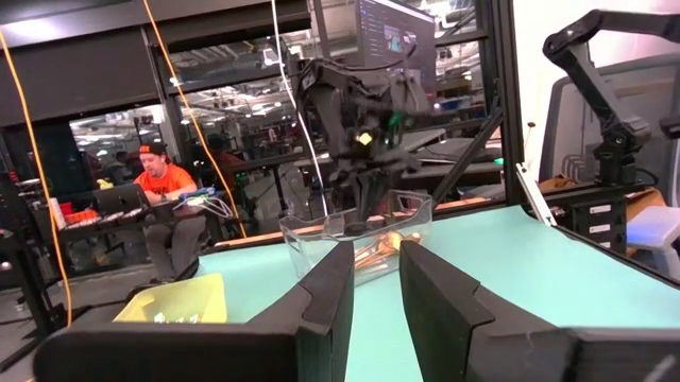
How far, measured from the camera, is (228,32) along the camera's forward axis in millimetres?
2786

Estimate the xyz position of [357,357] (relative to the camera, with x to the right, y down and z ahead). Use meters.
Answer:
(0.016, 0.185, 0.388)

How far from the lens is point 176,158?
10.044ft

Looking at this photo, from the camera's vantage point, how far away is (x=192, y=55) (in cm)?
305.6

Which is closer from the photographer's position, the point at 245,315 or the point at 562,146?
the point at 245,315

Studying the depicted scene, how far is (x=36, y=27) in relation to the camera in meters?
2.59

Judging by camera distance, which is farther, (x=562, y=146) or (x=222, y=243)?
(x=562, y=146)

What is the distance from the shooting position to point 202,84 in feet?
10.26

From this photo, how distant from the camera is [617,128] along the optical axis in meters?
0.72

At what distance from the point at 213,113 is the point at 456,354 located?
3655 millimetres

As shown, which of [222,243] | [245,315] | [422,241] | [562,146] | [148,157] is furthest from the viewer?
[148,157]

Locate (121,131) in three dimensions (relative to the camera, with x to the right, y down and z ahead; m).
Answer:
(-2.082, -0.593, 3.206)

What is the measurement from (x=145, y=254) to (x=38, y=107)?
1604 millimetres

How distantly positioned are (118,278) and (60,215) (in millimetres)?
1565

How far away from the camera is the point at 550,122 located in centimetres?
129.0

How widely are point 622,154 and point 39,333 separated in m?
3.61

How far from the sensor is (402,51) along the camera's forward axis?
1156mm
